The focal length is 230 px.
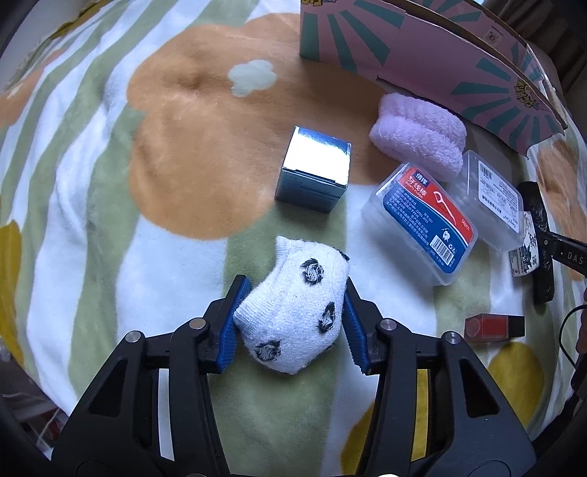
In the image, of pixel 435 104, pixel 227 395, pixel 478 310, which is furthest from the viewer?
pixel 435 104

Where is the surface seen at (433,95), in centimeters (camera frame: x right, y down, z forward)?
(14.7, -14.5, 16.7)

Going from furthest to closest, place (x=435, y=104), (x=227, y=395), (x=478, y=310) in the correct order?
(x=435, y=104) → (x=478, y=310) → (x=227, y=395)

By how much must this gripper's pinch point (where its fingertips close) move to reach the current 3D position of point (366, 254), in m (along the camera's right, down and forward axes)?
(0.049, -0.022, 0.013)

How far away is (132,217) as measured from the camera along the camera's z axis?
13.4 centimetres

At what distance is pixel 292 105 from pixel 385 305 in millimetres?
170

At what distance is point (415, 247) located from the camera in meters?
0.13

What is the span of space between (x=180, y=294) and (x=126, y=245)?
0.06m

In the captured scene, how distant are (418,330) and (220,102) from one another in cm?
24.0

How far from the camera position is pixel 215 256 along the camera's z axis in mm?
134

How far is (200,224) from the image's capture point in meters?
0.14

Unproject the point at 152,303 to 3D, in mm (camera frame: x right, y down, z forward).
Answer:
(-89, 44, 120)

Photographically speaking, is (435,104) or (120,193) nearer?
(120,193)

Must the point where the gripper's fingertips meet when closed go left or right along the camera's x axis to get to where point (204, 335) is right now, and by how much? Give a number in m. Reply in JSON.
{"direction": "left", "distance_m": 0.034}

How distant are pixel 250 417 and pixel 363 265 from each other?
12.3 centimetres

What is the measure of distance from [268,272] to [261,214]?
38 millimetres

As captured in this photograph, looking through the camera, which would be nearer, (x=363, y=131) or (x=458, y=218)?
(x=458, y=218)

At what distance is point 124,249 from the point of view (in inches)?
4.95

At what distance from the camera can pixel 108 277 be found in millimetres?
117

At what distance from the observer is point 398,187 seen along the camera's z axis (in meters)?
0.13

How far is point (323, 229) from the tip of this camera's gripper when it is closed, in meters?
0.05

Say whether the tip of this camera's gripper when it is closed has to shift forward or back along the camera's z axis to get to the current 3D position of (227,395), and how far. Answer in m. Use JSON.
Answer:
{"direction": "back", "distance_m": 0.024}

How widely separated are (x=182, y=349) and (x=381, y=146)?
0.17 metres

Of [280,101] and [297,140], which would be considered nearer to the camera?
[297,140]

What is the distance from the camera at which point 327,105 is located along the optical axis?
0.17 metres

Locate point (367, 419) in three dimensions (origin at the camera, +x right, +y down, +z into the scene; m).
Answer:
(0.051, 0.125, 0.108)

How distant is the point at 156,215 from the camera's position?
136 mm
